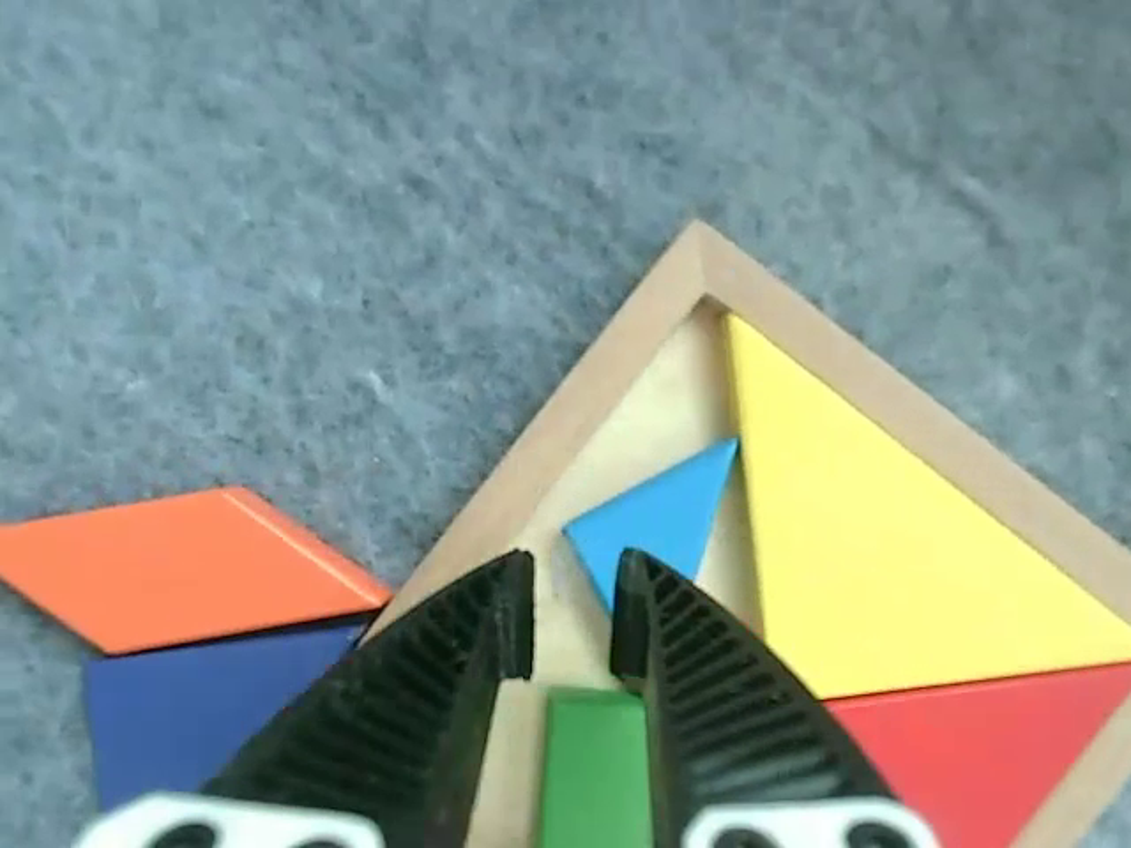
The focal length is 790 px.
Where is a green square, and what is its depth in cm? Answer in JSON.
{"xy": [592, 762], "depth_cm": 13.7}
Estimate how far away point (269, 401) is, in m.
0.15
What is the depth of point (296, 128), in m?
0.15
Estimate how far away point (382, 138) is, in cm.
14.7
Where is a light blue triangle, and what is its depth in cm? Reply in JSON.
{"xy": [663, 513], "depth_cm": 13.9}
